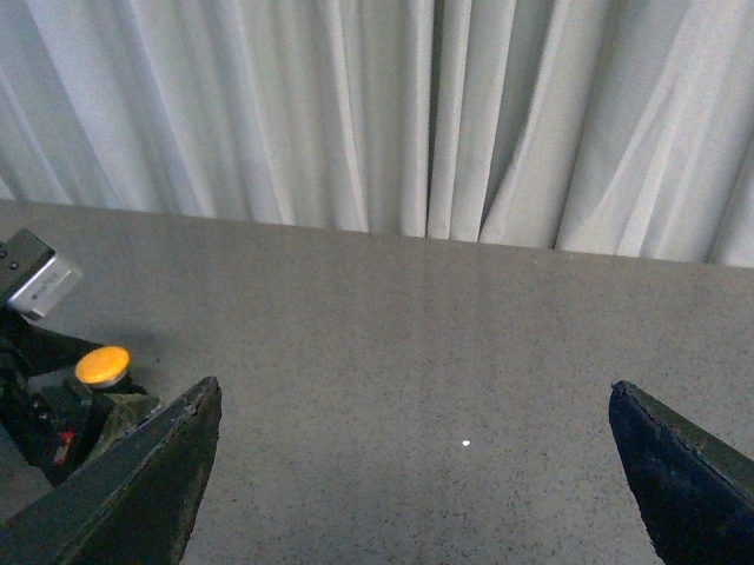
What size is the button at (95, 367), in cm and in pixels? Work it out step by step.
Real span ≈ 3.8 cm
Edges: (74, 367), (127, 367)
Span in the image = 127 − 74 = 53 px
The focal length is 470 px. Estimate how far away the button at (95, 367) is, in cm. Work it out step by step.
Distance = focal length × real span / span in the image = 470 × 3.8 / 53 = 33.7 cm
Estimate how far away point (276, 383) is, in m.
0.44
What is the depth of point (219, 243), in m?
0.69
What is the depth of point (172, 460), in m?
0.08
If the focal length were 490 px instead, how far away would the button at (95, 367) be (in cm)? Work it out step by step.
Distance = focal length × real span / span in the image = 490 × 3.8 / 53 = 35.1 cm
